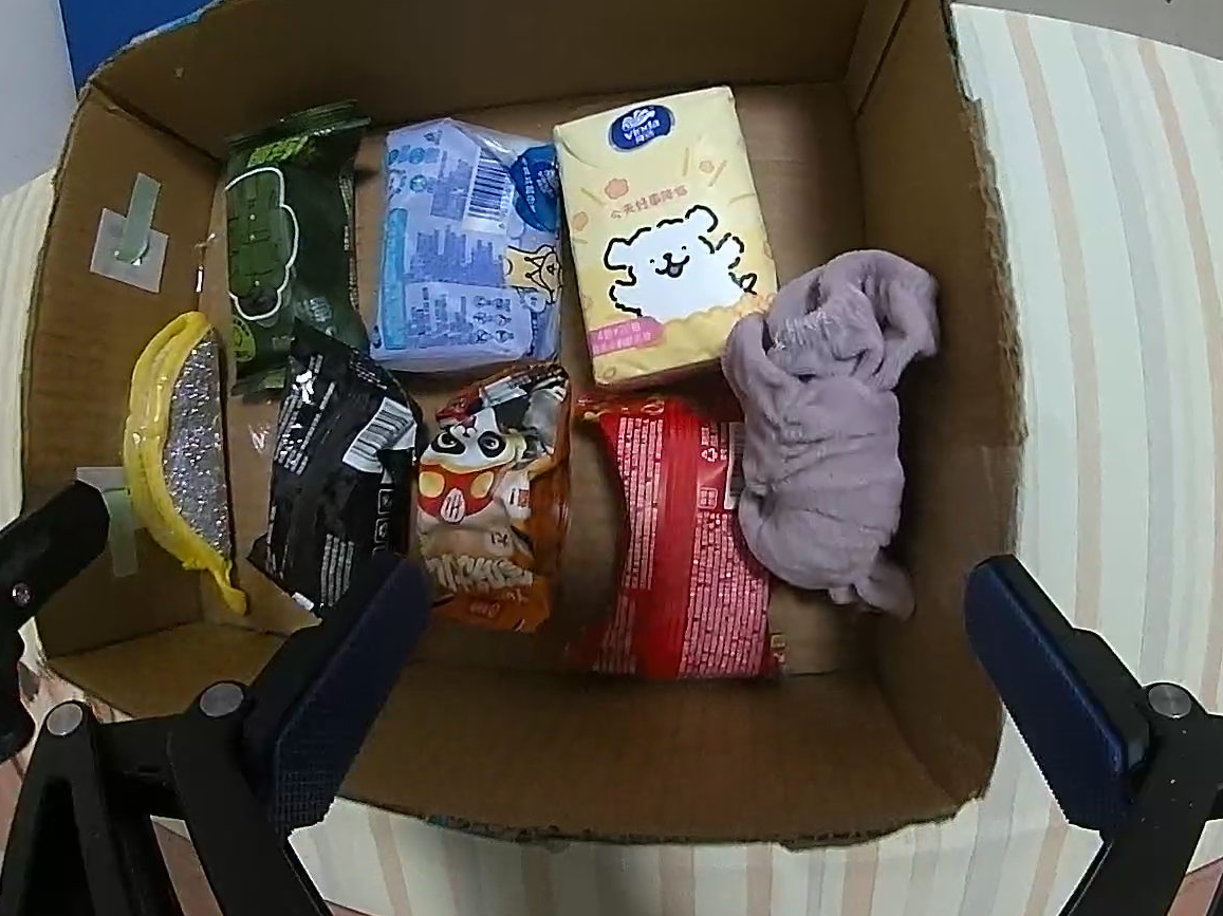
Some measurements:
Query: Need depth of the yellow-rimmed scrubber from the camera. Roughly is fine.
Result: 21 cm
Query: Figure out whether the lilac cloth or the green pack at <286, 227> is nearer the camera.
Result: the lilac cloth
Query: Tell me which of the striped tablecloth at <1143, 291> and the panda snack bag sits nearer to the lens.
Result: the panda snack bag
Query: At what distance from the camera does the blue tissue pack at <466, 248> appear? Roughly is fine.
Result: 22 cm
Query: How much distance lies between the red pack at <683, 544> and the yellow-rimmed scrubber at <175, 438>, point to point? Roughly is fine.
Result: 22 cm
